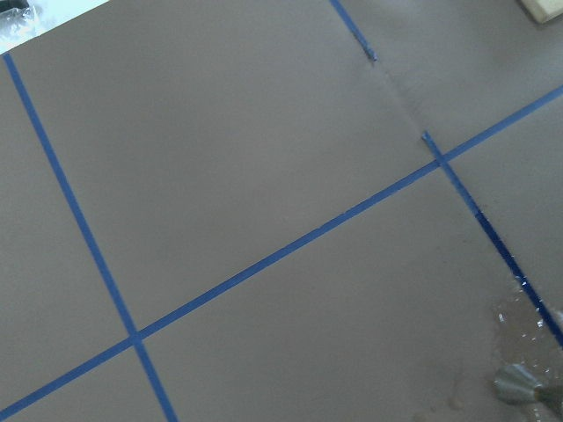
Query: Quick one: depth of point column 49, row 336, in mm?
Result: It's about 446 mm away.
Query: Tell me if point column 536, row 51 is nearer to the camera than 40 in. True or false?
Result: true
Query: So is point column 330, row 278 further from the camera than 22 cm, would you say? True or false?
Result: true
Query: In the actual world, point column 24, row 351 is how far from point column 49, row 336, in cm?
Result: That's roughly 3.1 cm.
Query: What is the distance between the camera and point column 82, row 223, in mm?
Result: Looks like 469 mm.
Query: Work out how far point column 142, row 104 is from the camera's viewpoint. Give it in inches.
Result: Its depth is about 19.5 in.
